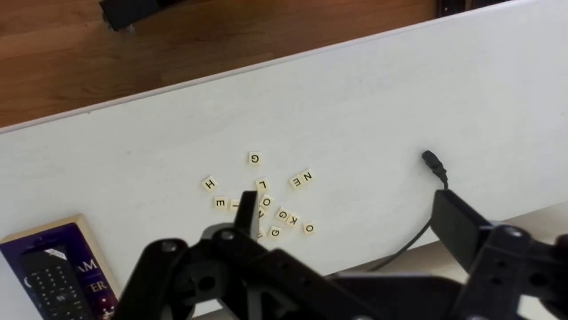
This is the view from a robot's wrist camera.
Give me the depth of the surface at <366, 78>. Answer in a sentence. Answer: The image puts the surface at <366, 78> at a depth of 47.5 centimetres.
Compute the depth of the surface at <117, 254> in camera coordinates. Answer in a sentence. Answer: The estimated depth of the surface at <117, 254> from the camera is 49.0 centimetres.
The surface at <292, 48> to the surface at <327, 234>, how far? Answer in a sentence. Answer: The actual distance between the surface at <292, 48> and the surface at <327, 234> is close to 79.5 centimetres.
